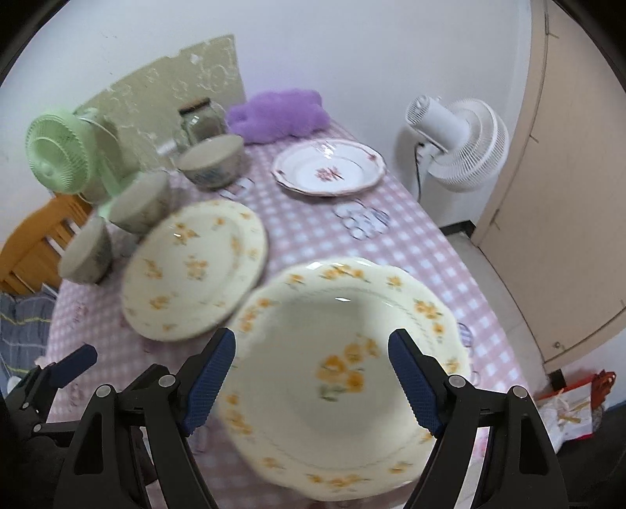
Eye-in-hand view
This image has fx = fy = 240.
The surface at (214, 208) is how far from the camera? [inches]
12.1 inches
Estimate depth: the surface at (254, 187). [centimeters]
37.7 centimeters
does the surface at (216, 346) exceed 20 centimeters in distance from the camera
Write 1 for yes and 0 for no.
0
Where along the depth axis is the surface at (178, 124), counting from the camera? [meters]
0.447 meters
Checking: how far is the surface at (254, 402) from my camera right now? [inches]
6.8 inches
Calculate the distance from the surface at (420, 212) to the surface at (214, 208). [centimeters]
28.8 centimeters
